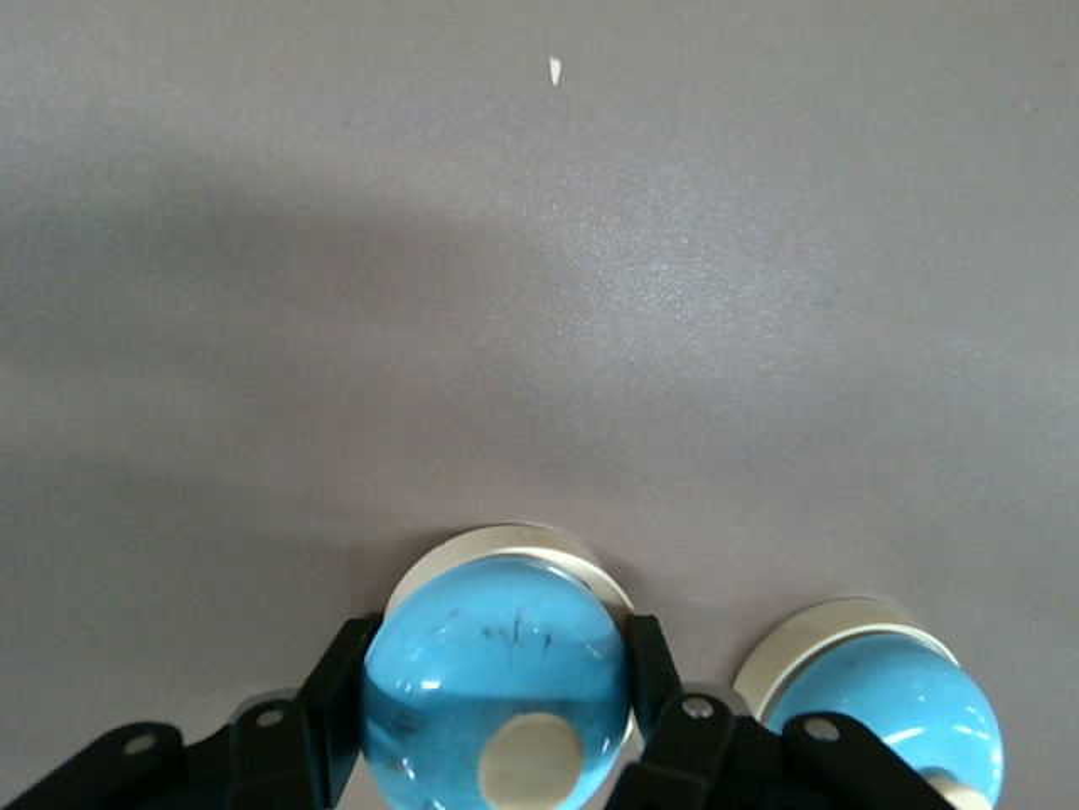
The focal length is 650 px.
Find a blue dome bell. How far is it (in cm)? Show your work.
Position in the image: (498, 667)
Edge pixels: (365, 666), (629, 666)
Apparent size = 629 - 365 = 264 px
Actual size ≈ 5.3 cm
Distance from the camera = focal length * actual size / apparent size = 650 * 5.3 / 264 = 13.0 cm
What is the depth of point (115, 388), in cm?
13.5
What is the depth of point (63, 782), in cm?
9.5
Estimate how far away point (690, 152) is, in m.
0.143
